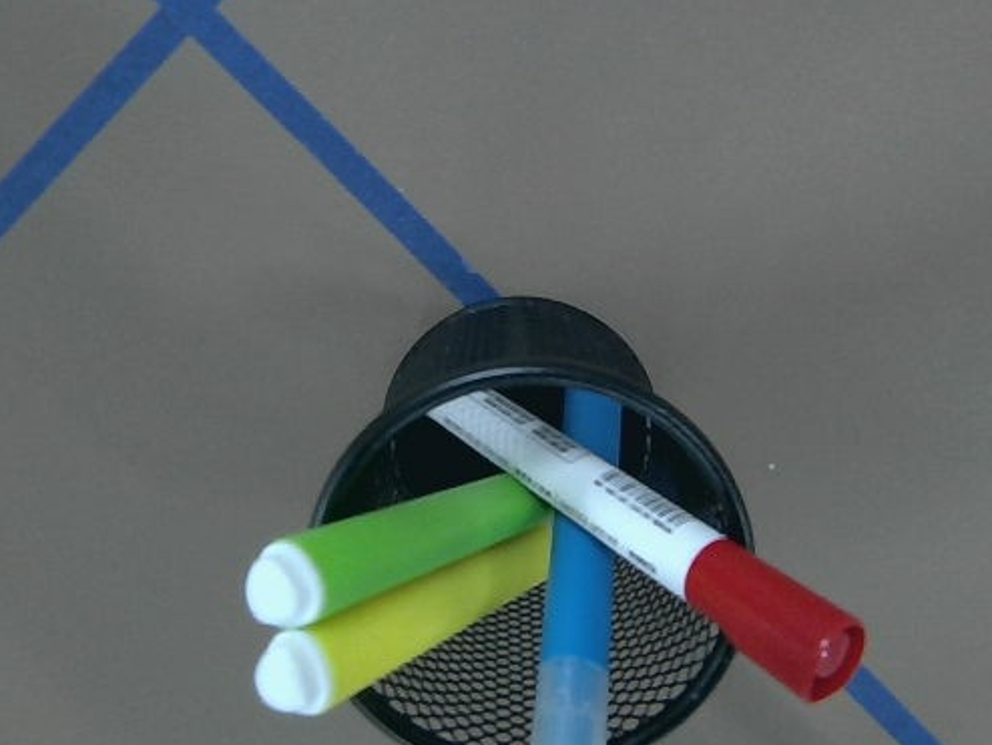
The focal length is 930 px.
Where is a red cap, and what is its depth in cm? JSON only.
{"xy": [786, 625], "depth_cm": 15.7}
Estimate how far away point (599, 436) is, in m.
0.231
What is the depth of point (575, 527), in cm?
20.7
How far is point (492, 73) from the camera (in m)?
0.255
